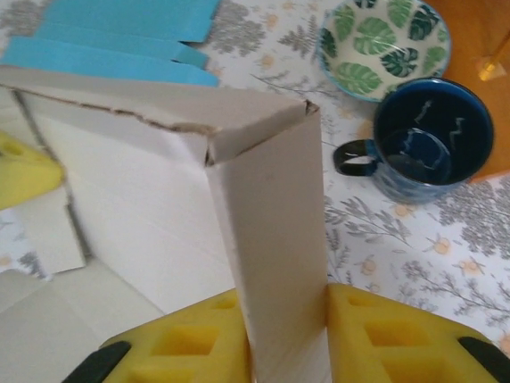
1. Turning the picture 90 degrees anticlockwise into portrait, which half would hold the leaf-pattern bowl at column 383, row 39, the top or bottom?
Top.
2. Relative to the blue mug, which way, right or left in the camera view, is the gripper's sideways misalignment?
Left.
3. To move the leaf-pattern bowl at column 383, row 39 closer to the middle of the picture, which way would it have to go, right or left?
Left.
